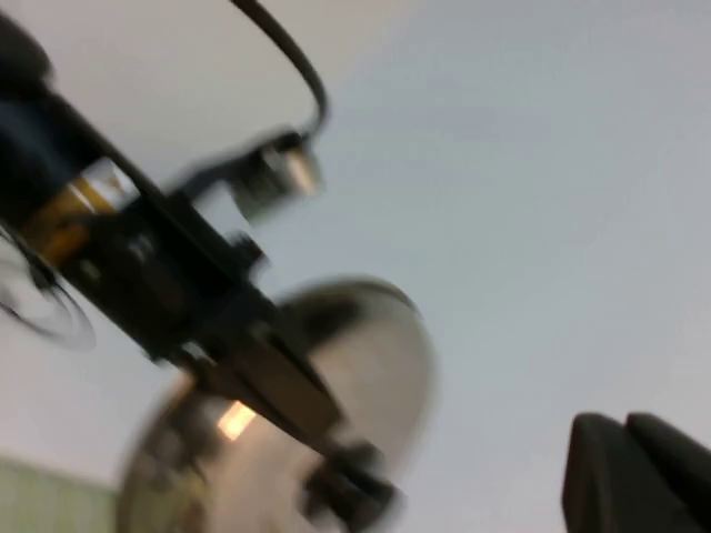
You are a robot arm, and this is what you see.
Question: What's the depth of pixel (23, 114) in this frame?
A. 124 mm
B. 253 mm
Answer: B

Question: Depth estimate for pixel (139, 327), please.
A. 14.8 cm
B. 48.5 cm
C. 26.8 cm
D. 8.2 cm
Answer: C

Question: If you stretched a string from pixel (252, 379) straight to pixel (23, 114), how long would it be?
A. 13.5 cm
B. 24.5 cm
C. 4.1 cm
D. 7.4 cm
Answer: A

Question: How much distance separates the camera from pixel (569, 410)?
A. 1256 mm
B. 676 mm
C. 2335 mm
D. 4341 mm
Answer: B

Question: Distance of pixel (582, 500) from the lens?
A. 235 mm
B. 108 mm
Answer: B

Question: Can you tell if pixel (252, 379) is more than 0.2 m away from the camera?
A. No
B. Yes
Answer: B

